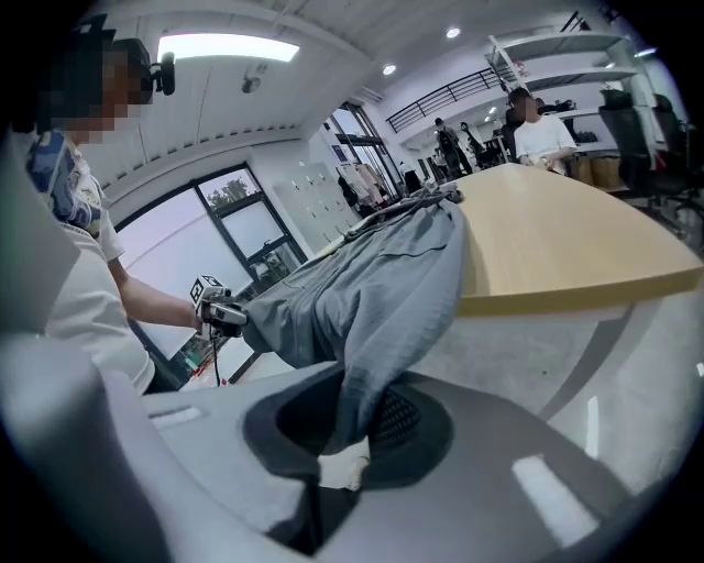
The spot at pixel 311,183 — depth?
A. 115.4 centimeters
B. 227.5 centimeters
B
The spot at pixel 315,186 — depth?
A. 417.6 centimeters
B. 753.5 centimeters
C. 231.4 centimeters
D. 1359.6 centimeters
C
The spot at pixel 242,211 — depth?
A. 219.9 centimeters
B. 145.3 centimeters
A
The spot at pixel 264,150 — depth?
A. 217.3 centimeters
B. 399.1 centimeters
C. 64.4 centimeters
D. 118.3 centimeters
A
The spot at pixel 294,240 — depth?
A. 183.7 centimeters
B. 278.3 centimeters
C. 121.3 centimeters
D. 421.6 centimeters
B
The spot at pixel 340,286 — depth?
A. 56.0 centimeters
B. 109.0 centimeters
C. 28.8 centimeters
C
